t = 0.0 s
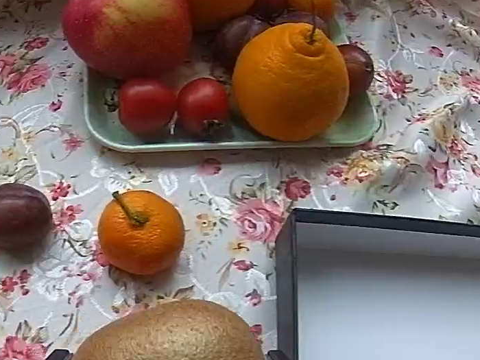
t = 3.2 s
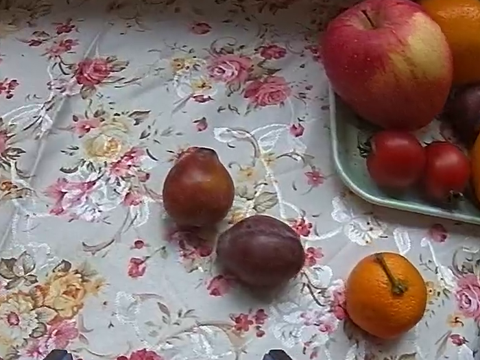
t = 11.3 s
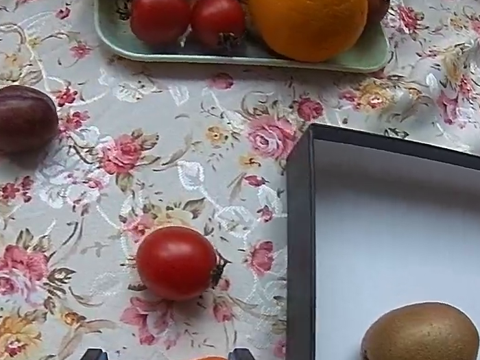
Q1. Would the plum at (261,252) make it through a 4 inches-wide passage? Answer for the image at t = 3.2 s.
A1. Yes

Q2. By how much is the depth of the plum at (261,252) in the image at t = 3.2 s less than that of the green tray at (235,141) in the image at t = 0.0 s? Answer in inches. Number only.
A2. 2.3

